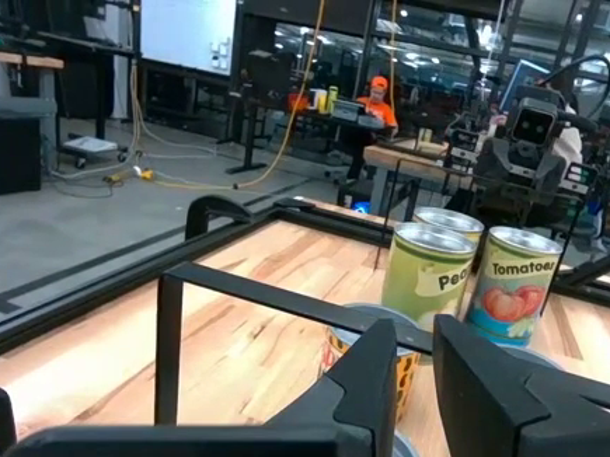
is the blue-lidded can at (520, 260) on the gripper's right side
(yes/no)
yes

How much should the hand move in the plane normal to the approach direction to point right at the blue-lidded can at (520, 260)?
right by 12.0 centimeters, then down by 8.3 centimeters

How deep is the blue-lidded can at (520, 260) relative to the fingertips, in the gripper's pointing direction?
27.6 centimeters

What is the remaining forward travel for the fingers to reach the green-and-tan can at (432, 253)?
22.2 centimeters

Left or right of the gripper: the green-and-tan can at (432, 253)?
right

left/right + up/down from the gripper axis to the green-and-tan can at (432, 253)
right by 3.5 centimeters, then down by 5.7 centimeters

